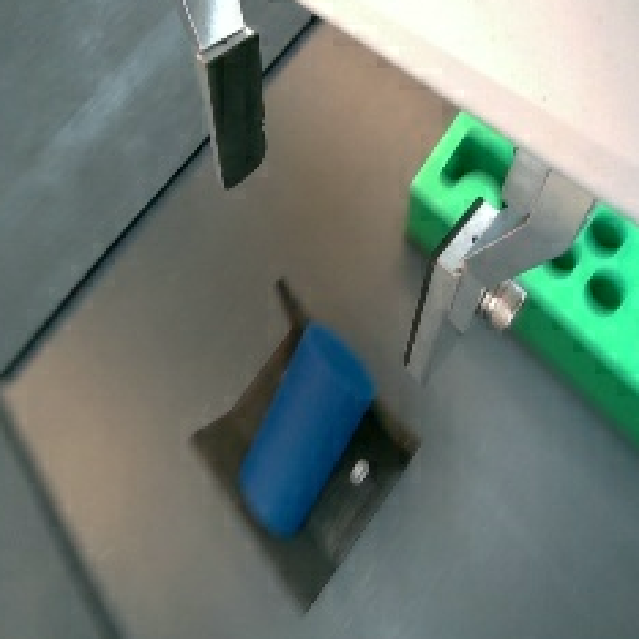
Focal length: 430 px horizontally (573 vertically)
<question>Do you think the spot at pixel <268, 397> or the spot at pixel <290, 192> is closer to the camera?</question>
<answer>spot at pixel <268, 397></answer>
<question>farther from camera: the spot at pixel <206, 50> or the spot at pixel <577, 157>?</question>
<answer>spot at pixel <206, 50></answer>
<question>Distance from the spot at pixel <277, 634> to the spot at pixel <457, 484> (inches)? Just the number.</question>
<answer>6.0</answer>
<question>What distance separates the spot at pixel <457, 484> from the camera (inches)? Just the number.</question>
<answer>12.2</answer>
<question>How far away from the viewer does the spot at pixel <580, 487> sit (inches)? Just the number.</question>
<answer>11.8</answer>
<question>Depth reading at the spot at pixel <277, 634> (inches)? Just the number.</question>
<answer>11.7</answer>
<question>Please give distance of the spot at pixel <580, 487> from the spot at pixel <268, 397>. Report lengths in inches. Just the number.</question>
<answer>9.0</answer>
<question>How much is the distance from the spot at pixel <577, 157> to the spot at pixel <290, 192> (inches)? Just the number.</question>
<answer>13.0</answer>
